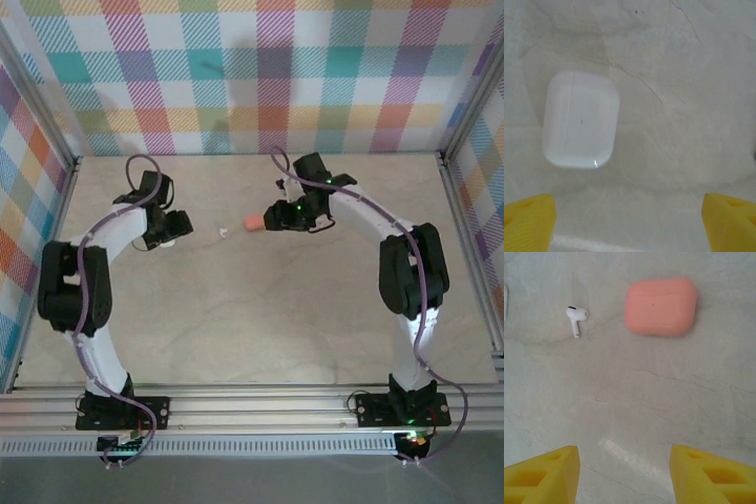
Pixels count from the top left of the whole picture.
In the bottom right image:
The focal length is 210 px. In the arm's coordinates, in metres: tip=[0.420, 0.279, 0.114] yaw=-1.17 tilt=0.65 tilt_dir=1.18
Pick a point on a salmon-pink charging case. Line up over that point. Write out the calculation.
Salmon-pink charging case: pixel (661, 306)
Going straight down, the gripper lands at: (676, 416)
Offset right in the picture ≈ -0.006 m
Offset up in the picture ≈ 0.089 m
Picture right, in the arm's axes = (cos(yaw), sin(yaw)) = (cos(-1.17), sin(-1.17)) = (0.390, -0.921)
Picture up, in the arm's axes = (-sin(yaw), cos(yaw)) = (0.921, 0.390)
Move = offset right × picture right + offset up × picture up = -0.006 × (0.390, -0.921) + 0.089 × (0.921, 0.390) = (0.080, 0.040) m
New position = tip + move = (0.420, 0.279) + (0.080, 0.040) = (0.500, 0.319) m
Length of the move = √(0.080² + 0.040²) = 0.089 m
Lined up already (within 0.02 m)? 0.089 ≥ 0.02, so no
